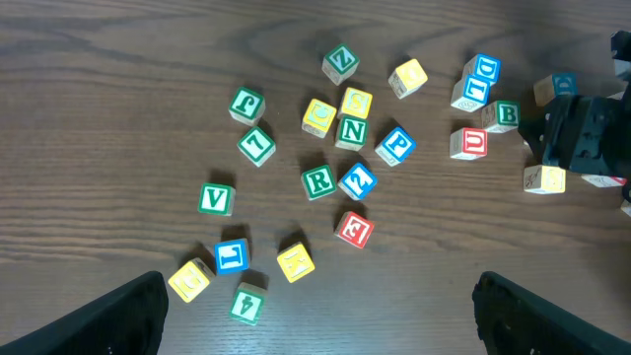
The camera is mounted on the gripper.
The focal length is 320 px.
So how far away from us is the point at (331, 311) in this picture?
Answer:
35.7 centimeters
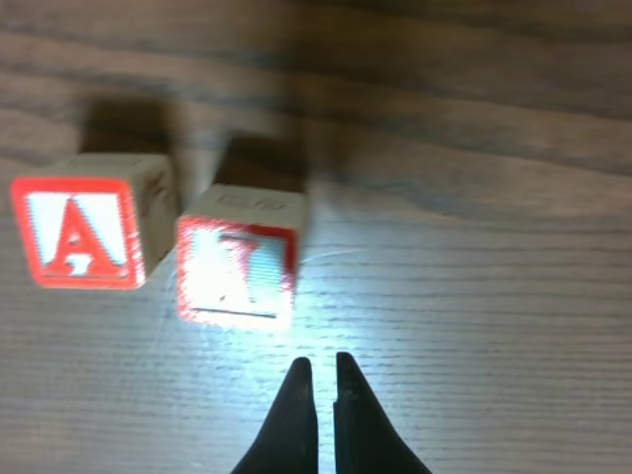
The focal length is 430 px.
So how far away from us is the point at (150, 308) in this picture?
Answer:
14.6 centimeters
